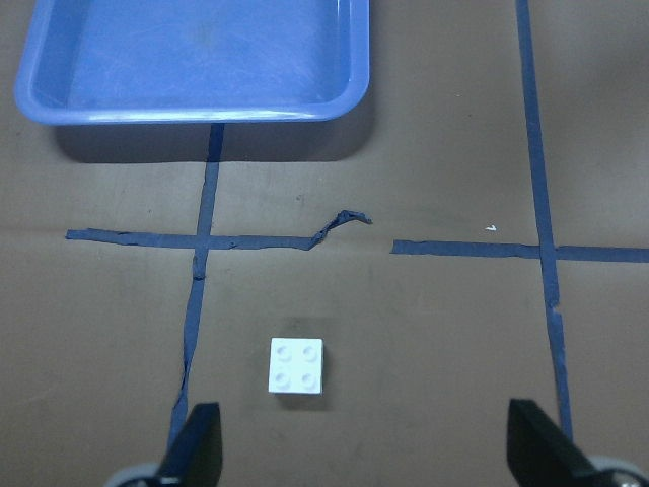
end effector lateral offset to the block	31 mm to the left
